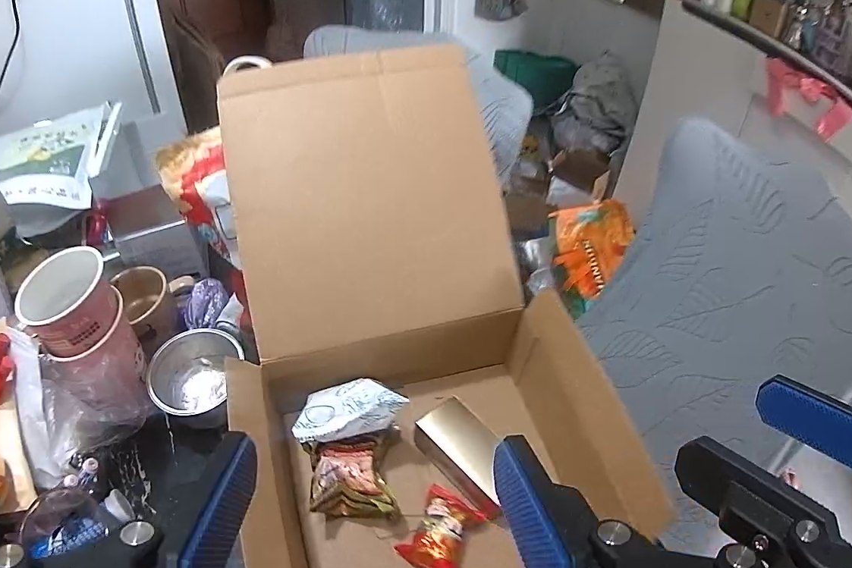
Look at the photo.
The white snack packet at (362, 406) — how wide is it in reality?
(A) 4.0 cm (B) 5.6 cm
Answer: A
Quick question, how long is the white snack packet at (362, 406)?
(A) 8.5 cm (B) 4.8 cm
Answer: A
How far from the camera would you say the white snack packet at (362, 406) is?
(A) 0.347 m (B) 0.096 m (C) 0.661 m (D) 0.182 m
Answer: A
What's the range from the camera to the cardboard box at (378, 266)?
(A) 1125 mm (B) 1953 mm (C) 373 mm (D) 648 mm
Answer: C
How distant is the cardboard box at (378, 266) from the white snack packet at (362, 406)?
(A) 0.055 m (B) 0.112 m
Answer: B
